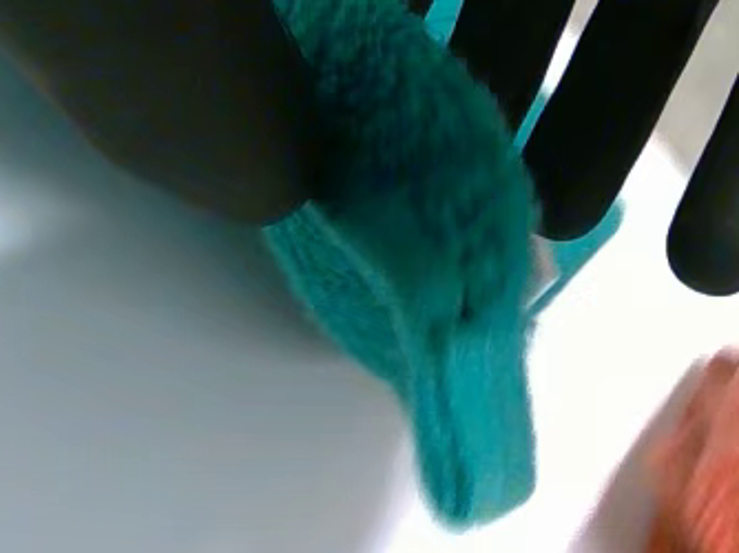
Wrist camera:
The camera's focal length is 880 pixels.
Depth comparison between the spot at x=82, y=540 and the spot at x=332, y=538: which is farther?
The spot at x=332, y=538.
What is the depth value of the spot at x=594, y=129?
Around 13.0 centimeters.
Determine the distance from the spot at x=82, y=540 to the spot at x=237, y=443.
Around 3.9 centimeters.
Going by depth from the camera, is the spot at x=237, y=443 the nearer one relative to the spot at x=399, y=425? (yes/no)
Yes.
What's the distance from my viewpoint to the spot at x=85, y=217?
Around 18.8 centimeters.
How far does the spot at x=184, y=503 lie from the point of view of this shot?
Around 17.1 centimeters.
